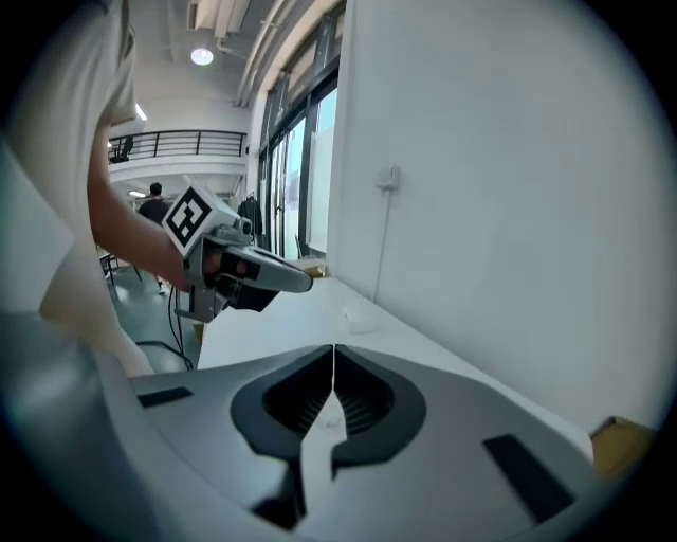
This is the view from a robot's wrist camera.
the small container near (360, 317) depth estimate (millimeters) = 452
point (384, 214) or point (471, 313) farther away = point (384, 214)
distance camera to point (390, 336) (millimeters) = 442
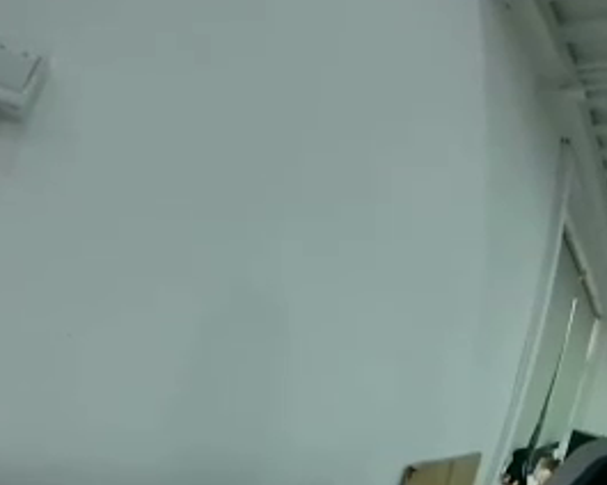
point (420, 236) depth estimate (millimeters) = 850
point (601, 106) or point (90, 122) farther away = point (601, 106)
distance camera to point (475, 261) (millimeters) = 1036
